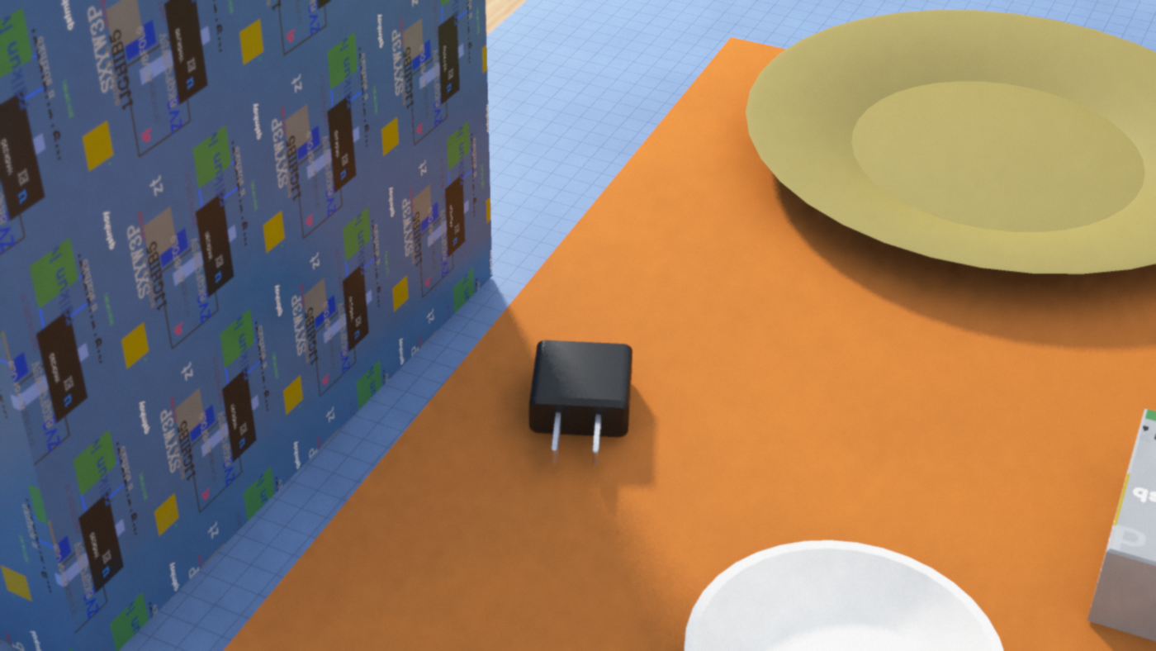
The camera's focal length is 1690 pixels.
Question: Can you tell me which is farther away, the spot at (x=166, y=335) or the plate seen at (x=970, y=137)?
Answer: the plate seen at (x=970, y=137)

Question: am i right that the spot at (x=419, y=349) is further from camera than the spot at (x=71, y=98)
Answer: yes

Question: Tell me if the spot at (x=576, y=230) is farther away than the spot at (x=461, y=48).
Answer: yes

Question: Determine whether the spot at (x=135, y=210) is positioned farther from the camera than the plug seen at (x=580, y=391).
Answer: no

Question: What's the distance to the spot at (x=727, y=642) from the camera position?
Answer: 46.4 centimeters

